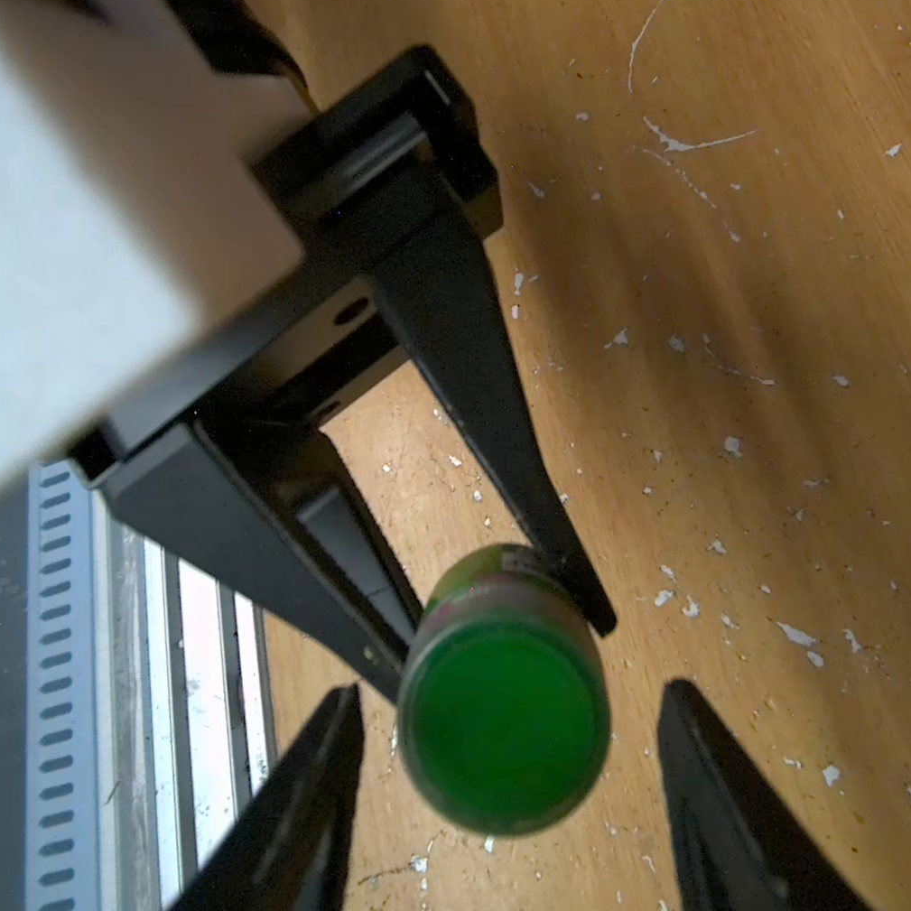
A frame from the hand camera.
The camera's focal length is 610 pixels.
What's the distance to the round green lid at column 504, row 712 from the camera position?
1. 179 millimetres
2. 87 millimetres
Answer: 2. 87 millimetres
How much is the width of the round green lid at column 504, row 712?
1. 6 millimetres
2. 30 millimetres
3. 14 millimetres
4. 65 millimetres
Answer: 2. 30 millimetres
